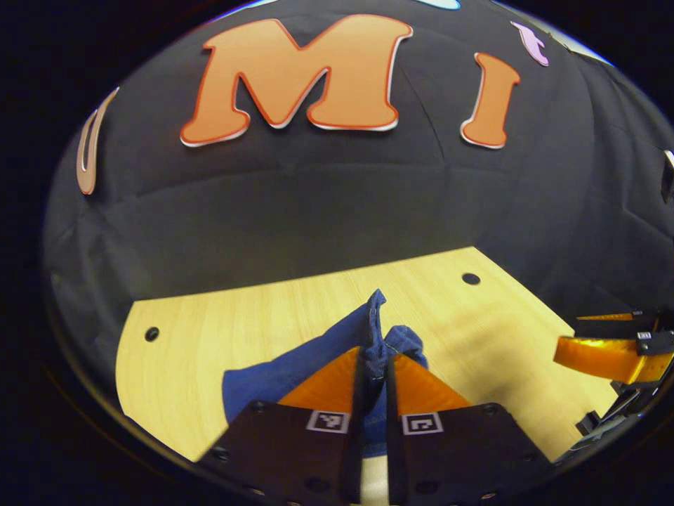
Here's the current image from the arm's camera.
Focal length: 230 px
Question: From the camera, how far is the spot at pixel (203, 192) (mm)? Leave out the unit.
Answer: 346

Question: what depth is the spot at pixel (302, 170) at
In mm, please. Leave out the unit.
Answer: 379

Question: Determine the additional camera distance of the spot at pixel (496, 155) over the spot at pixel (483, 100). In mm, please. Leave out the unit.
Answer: 118

